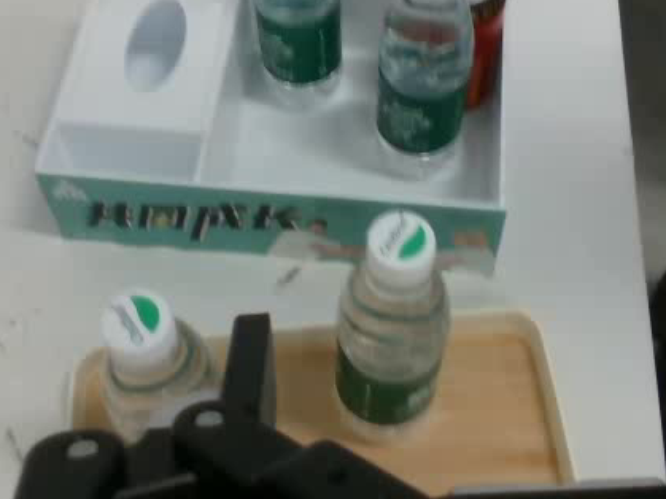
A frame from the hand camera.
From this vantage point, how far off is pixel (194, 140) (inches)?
24.6 inches
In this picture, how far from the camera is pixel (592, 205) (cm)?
68.2 centimetres
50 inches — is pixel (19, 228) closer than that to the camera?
yes
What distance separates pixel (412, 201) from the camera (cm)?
59.3 centimetres
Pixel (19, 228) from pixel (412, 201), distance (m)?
0.283 metres
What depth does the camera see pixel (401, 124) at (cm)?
63.6 centimetres
